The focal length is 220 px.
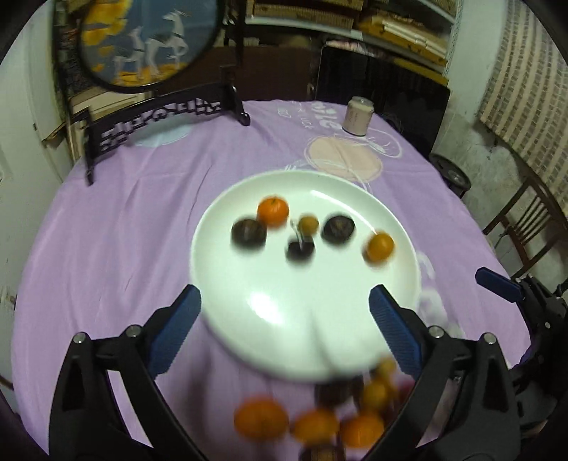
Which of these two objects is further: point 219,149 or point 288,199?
point 219,149

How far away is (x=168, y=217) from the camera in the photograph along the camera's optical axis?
0.865 ft

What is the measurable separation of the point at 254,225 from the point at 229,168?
5.98 inches

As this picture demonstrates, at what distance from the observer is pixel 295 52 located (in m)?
0.855

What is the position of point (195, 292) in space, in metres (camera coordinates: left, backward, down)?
(0.047, -0.106, 0.036)

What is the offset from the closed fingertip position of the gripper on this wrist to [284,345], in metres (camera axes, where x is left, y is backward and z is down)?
(-0.001, -0.050, 0.076)

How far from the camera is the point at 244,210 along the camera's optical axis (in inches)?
10.54

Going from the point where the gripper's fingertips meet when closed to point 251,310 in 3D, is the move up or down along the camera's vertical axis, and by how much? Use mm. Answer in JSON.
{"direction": "down", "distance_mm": 48}

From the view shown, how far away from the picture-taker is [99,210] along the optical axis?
0.854 ft

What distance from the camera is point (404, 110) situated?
1.090 meters

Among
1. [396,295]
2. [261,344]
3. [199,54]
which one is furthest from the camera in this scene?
[199,54]

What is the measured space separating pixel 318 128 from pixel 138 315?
50.8 cm

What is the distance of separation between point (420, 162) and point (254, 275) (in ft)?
1.526

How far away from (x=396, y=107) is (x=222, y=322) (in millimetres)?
1425

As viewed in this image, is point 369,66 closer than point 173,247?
No

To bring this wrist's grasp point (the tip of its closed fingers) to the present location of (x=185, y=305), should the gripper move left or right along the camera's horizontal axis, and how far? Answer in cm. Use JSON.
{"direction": "left", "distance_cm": 4.7}

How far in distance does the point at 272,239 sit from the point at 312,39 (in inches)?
48.05

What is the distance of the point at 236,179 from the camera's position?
32.8 centimetres

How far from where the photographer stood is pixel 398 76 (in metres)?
0.920

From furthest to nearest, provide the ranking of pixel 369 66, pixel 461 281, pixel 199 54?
pixel 369 66
pixel 199 54
pixel 461 281

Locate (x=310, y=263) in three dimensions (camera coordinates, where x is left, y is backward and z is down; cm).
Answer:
(-3.0, -24.3, 4.3)

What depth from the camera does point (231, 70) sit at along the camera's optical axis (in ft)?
1.299

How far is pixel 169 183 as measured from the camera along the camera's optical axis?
0.311 m

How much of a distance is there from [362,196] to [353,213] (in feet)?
0.091

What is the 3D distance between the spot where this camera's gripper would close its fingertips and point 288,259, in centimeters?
11.2

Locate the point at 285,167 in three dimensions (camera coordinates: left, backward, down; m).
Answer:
(-0.002, -0.362, -0.098)

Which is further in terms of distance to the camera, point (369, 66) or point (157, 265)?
point (369, 66)
